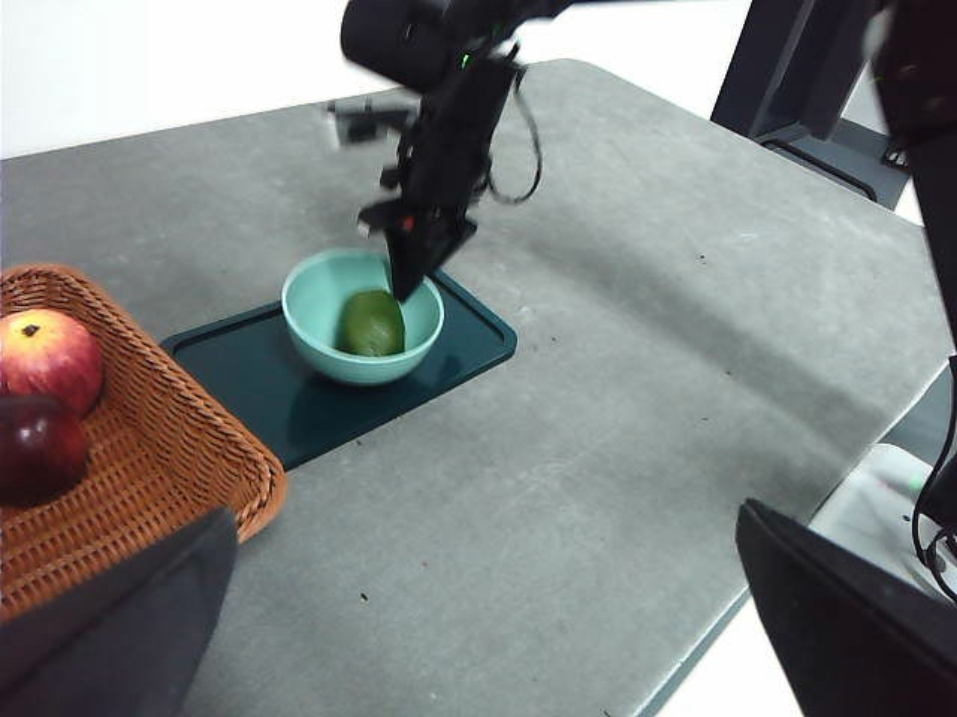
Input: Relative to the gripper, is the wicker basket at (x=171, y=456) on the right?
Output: no
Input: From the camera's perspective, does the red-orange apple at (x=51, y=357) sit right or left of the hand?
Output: left
